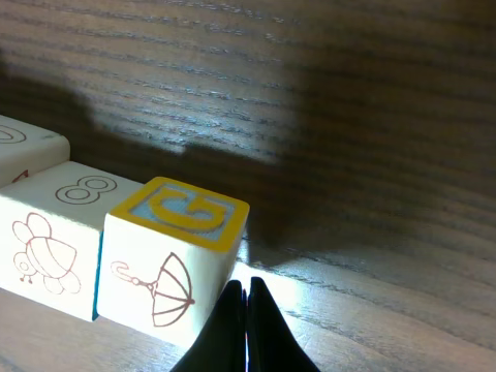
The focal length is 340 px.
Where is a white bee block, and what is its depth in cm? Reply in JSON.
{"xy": [51, 208], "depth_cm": 8.1}
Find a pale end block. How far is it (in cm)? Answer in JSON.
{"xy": [175, 227], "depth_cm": 7.8}
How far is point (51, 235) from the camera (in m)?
0.08
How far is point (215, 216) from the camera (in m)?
0.09
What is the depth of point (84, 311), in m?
0.09
